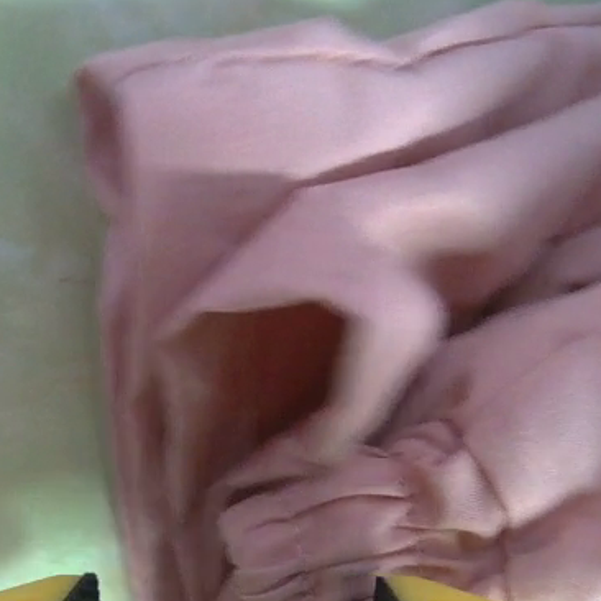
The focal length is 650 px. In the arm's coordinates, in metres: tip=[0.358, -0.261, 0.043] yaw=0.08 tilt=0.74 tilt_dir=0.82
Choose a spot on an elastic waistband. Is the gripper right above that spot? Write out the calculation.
Elastic waistband: at (316, 547)
Going straight down, the gripper lands at: (234, 567)
Error right in the image ≈ 0.010 m
Error up in the image ≈ 0.003 m
Image right, in the arm's axes = (cos(yaw), sin(yaw)) = (cos(0.08), sin(0.08)) = (0.997, 0.080)
Image up, in the arm's axes = (-sin(yaw), cos(yaw)) = (-0.080, 0.997)
Move = error right × image right + error up × image up = 0.010 × (0.997, 0.080) + 0.003 × (-0.080, 0.997) = (0.010, 0.004) m
New position = tip + move = (0.358, -0.261) + (0.010, 0.004) = (0.368, -0.257) m
Length of the move = √(0.010² + 0.004²) = 0.011 m
Lined up (within 0.02 m)? 0.011 < 0.02, so yes
